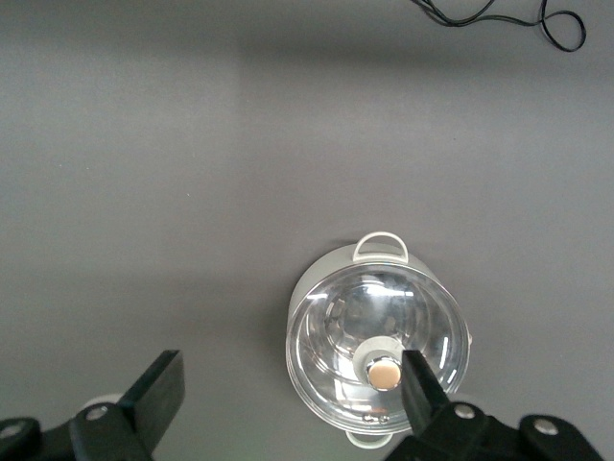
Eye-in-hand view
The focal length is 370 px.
Question: How much distance separates the camera from the spot at pixel x=491, y=351?
A: 99 centimeters
B: 156 centimeters
C: 39 centimeters
D: 62 centimeters
Answer: D

Question: Compute the depth of the spot at pixel x=74, y=218 in camera coordinates.
A: 35 centimeters
B: 59 centimeters
Answer: B

Question: Estimate how far from the lens the spot at pixel x=192, y=373 is.
A: 63 centimeters
B: 99 centimeters
Answer: A

Question: From this vantage point, how far off is the spot at pixel x=297, y=278?
A: 101 centimeters
B: 61 centimeters
C: 167 centimeters
D: 37 centimeters
Answer: B

Question: How far back from the lens is the spot at pixel x=321, y=383?
A: 52 centimeters
B: 96 centimeters
Answer: A

Question: What's the z-distance of the spot at pixel x=384, y=67 from the camera?
A: 56 centimeters
B: 33 centimeters
Answer: A

